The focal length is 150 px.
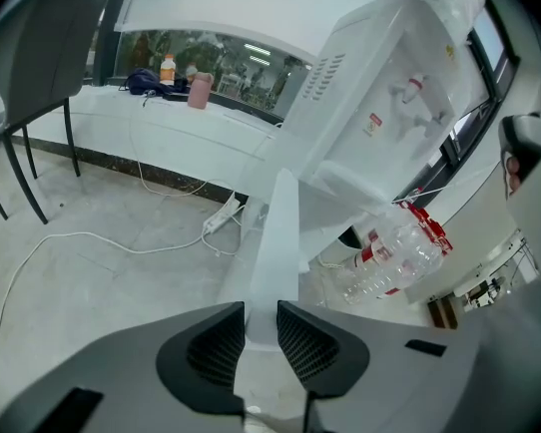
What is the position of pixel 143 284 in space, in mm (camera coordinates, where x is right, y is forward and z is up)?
(-383, 343, -200)

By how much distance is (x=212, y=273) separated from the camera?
47.4 centimetres

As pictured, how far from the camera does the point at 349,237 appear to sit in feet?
2.25

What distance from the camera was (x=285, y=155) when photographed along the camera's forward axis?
372mm

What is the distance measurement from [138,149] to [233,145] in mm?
441

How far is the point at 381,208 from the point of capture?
37.3cm

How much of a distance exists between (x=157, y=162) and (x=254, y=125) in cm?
45.5

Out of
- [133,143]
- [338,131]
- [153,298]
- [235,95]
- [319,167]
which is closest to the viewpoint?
[338,131]

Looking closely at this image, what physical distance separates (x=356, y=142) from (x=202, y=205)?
0.64m

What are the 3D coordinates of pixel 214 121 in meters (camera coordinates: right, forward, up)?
(-0.204, 0.495, 0.356)

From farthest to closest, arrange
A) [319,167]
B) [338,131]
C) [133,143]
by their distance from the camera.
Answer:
[133,143]
[319,167]
[338,131]

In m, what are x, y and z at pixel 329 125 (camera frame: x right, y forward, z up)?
(0.098, 0.225, 0.152)

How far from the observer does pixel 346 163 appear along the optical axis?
11.92 inches

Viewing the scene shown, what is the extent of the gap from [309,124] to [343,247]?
466 mm

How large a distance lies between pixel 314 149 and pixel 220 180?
0.50 meters

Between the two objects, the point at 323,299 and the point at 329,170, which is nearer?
the point at 329,170

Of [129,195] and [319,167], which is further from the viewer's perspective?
[129,195]

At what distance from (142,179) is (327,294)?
3.454ft

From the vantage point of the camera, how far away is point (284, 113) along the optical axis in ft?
2.62

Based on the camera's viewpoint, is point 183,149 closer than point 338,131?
No

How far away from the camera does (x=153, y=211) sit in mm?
531

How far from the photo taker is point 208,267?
483 millimetres

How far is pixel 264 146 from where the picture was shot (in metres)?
0.56
